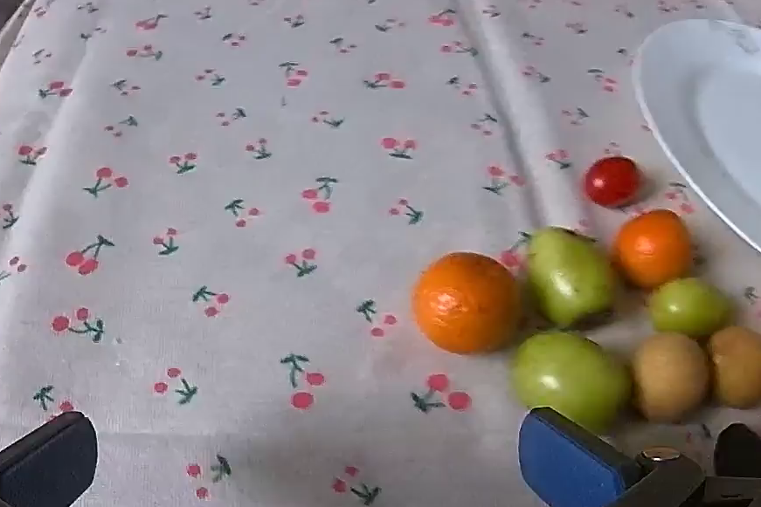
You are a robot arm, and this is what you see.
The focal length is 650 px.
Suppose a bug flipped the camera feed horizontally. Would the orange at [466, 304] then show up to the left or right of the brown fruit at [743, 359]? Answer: right
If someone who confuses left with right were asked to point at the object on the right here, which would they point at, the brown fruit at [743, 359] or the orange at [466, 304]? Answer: the orange
